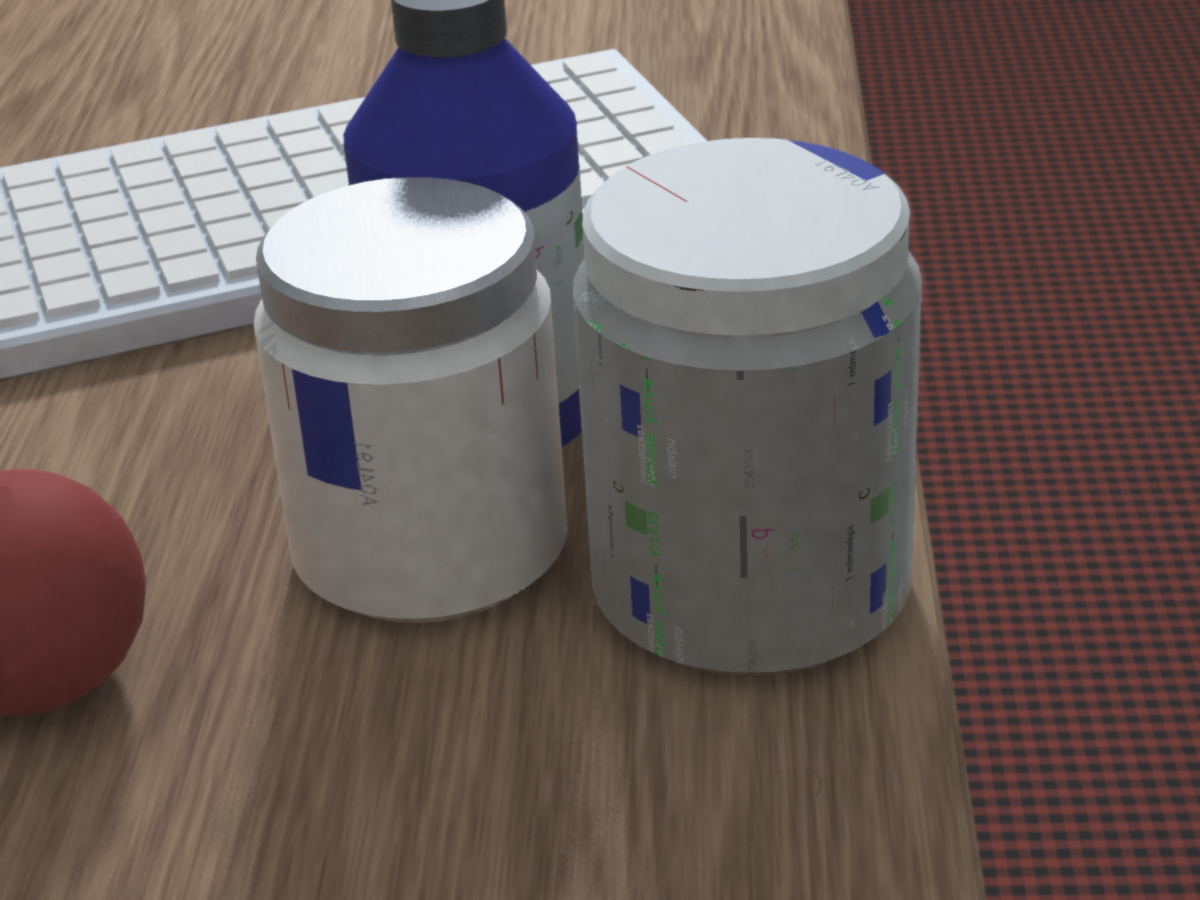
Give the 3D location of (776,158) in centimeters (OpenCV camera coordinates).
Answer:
(4.2, -7.0, 52.2)

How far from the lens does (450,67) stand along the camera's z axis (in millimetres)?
570

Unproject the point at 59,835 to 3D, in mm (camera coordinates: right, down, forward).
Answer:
(-124, 89, 499)

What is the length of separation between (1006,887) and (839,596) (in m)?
1.072

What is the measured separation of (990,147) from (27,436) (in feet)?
6.595

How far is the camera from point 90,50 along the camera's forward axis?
2.935ft

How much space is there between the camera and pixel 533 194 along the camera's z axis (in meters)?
0.579

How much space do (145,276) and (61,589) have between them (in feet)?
0.670

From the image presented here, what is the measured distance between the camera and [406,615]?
0.551 meters

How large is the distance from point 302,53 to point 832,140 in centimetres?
23.0

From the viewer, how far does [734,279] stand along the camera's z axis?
0.473 meters

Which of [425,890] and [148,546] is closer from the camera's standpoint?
[425,890]

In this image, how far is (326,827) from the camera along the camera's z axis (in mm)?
497

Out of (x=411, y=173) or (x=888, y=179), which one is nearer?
(x=888, y=179)

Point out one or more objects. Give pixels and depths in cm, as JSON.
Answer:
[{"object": "jar", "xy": [412, 397], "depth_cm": 51.5}]

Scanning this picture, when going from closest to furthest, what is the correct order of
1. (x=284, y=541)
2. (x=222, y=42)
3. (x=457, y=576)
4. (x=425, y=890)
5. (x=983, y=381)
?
1. (x=425, y=890)
2. (x=457, y=576)
3. (x=284, y=541)
4. (x=222, y=42)
5. (x=983, y=381)

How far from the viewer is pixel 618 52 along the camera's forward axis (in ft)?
2.736

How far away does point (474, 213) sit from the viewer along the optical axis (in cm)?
54.1
